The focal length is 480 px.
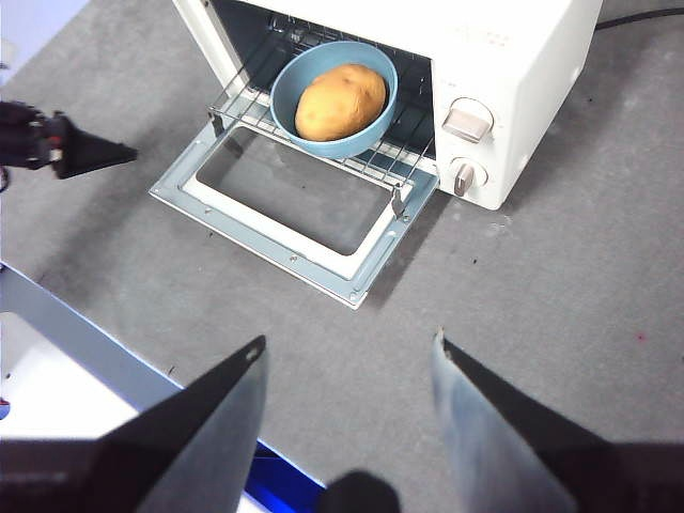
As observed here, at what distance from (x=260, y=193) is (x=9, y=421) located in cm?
35.9

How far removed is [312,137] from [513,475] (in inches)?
15.50

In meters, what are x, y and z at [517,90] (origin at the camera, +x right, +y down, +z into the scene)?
(0.115, -0.114, 0.335)

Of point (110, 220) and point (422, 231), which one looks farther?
point (110, 220)

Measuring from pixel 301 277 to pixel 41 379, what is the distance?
303 mm

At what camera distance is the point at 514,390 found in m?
0.100

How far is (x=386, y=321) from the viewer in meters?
0.481

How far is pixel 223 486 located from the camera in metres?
0.100

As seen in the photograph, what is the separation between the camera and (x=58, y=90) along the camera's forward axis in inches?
28.78

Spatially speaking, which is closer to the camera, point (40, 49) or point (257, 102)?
point (257, 102)

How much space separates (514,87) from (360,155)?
0.233 metres

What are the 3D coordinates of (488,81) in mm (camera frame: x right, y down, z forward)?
(97, -121, 339)

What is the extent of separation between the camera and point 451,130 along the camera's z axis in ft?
1.240

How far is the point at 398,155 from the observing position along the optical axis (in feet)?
1.648

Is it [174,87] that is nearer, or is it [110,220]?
[110,220]

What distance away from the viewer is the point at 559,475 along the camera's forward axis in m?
0.072

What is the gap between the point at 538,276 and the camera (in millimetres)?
471

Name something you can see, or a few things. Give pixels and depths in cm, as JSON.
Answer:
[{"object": "smooth tan potato", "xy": [341, 102], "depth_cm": 43.1}]
